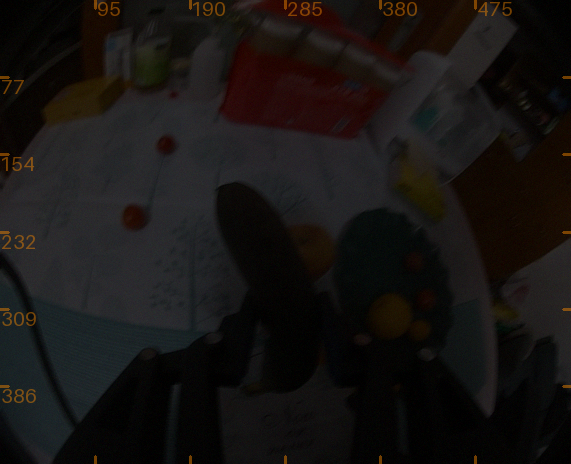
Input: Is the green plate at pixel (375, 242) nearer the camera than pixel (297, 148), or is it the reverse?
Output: The green plate at pixel (375, 242) is closer to the camera.
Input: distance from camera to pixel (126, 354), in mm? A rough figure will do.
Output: Maybe 152 millimeters.
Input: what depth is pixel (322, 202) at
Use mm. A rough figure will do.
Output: Depth: 314 millimeters.
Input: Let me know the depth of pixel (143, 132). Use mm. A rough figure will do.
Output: 269 millimeters from the camera.
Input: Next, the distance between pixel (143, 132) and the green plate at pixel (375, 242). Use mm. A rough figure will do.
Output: Best guess: 403 millimeters.
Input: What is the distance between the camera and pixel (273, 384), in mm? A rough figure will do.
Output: The depth is 122 millimeters.
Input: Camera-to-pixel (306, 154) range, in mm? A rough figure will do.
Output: 355 millimeters or so.
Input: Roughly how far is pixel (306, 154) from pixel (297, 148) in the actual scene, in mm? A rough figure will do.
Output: My estimate is 19 millimeters.
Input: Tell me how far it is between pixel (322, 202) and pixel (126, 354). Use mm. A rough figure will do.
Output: roughly 313 millimeters
